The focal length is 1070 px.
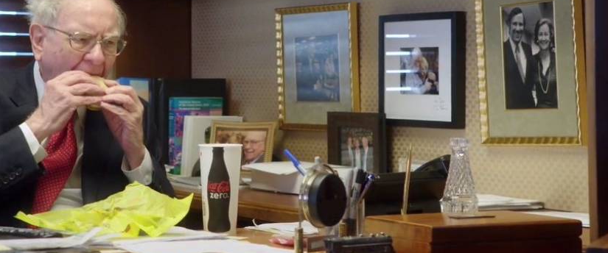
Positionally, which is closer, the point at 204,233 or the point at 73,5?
the point at 204,233

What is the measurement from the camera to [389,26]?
3.16 meters

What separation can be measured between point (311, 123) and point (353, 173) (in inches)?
62.2

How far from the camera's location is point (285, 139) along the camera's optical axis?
3.61 m

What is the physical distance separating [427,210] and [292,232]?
1.71 feet

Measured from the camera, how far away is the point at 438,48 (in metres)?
3.00

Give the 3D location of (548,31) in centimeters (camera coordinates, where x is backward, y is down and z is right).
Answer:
(-270, -24, 61)

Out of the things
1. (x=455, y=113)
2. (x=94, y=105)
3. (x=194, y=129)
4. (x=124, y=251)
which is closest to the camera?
(x=124, y=251)

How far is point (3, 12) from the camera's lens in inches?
147

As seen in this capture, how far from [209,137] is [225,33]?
0.48 metres

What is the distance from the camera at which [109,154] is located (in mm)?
2538

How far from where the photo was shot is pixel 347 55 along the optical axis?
10.9 ft

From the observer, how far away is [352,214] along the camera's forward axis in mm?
1876

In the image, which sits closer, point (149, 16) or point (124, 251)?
point (124, 251)

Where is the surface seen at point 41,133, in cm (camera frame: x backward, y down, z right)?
(-234, 2, -58)

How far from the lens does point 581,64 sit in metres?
2.64

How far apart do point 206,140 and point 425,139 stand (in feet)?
2.73

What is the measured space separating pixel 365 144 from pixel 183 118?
0.76 metres

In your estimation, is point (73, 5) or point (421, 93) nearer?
point (73, 5)

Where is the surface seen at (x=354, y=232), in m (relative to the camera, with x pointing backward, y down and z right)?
(-1.88, 0.18, 0.09)

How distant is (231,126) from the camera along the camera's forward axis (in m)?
3.51

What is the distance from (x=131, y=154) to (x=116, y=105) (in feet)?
0.42

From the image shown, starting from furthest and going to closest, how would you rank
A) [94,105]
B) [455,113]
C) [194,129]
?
[194,129] > [455,113] > [94,105]
